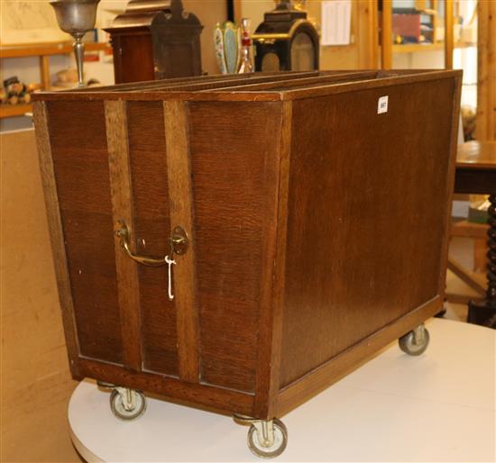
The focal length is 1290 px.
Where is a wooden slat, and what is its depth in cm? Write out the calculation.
Location: (276, 287)
Edges: (265, 417), (289, 101)
Size in the image = √((289 − 265)² + (417 − 101)²) = 317 px
Physical size ≈ 54.4 cm
Distance = focal length × physical size ÷ size in the image = 1290 × 54.4 ÷ 317 = 221.4 cm
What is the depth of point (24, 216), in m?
2.707
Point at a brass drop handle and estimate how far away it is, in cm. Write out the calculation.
Location: (148, 259)
Edges: (121, 244), (187, 247)
Size in the image = √((187 − 121)² + (247 − 244)²) = 66 px
Physical size ≈ 11.5 cm
Distance = focal length × physical size ÷ size in the image = 1290 × 11.5 ÷ 66 = 224.8 cm
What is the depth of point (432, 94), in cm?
258.8
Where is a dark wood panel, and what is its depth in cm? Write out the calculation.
Location: (362, 215)
Edges: (289, 383), (399, 86)
Size in the image = √((399 − 289)² + (383 − 86)²) = 317 px
Physical size ≈ 59.4 cm
Distance = focal length × physical size ÷ size in the image = 1290 × 59.4 ÷ 317 = 241.7 cm
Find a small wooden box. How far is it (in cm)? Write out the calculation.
Location: (251, 225)
Edges: (56, 265), (449, 186)
Size in the image = √((449 − 56)² + (265 − 186)²) = 401 px
Physical size ≈ 72.2 cm
Distance = focal length × physical size ÷ size in the image = 1290 × 72.2 ÷ 401 = 232.3 cm
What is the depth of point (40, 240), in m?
2.748
